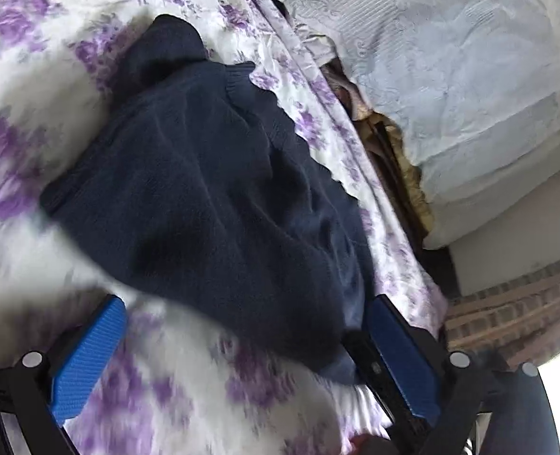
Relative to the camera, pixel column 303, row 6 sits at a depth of 410 mm.
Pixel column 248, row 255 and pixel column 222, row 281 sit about 28 mm from each other.
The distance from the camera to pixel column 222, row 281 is 141 mm.
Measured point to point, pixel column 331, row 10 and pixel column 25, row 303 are 566 mm apart.
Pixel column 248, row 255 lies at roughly 164 mm from the camera.
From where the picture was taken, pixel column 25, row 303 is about 66 mm away.
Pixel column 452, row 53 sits 431 mm from the camera.
